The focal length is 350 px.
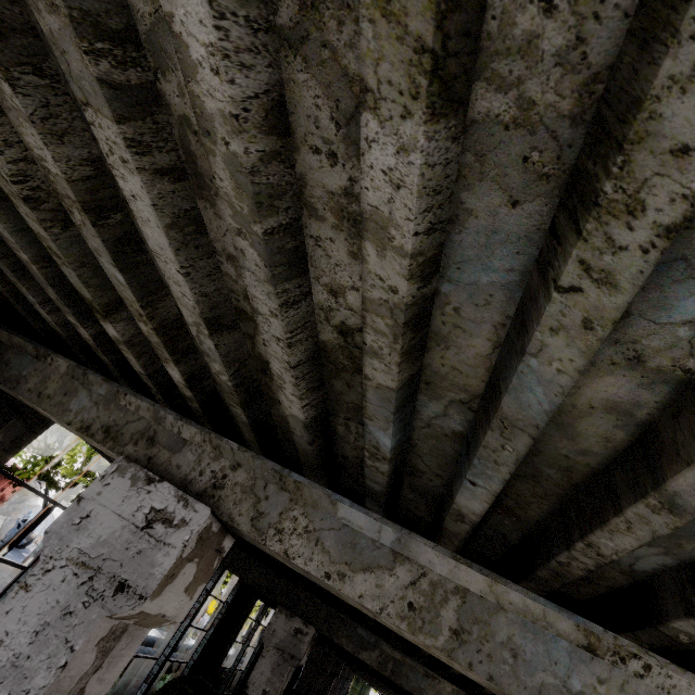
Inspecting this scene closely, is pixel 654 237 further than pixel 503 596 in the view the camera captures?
No

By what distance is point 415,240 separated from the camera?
3.12 feet

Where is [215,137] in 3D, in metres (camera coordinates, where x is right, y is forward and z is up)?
(-0.38, 1.01, 0.61)

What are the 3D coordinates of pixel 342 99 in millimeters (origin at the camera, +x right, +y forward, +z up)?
(-13, 940, 672)

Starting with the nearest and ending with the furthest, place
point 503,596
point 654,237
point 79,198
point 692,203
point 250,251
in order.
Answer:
1. point 692,203
2. point 654,237
3. point 250,251
4. point 79,198
5. point 503,596

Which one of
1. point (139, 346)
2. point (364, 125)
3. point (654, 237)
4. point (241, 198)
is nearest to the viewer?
point (654, 237)

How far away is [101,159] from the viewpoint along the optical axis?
156 centimetres

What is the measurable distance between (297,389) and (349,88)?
1.29 meters

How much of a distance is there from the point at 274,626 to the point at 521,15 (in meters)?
8.36

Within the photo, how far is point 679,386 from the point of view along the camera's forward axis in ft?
3.40

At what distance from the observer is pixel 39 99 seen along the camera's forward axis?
1.34 metres

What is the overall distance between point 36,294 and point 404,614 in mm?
3544

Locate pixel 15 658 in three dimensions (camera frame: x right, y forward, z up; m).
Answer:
(-1.58, 1.66, -1.48)

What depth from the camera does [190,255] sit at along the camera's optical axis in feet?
5.10

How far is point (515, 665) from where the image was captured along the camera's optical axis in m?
1.64

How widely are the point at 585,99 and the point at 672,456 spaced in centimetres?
105

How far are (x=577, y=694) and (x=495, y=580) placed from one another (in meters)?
0.52

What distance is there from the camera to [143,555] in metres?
1.94

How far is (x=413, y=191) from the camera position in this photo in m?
0.85

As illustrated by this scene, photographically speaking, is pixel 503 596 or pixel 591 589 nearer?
pixel 503 596

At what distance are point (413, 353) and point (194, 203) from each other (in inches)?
43.2

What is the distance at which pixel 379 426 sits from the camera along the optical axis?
166 centimetres

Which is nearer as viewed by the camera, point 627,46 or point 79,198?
point 627,46
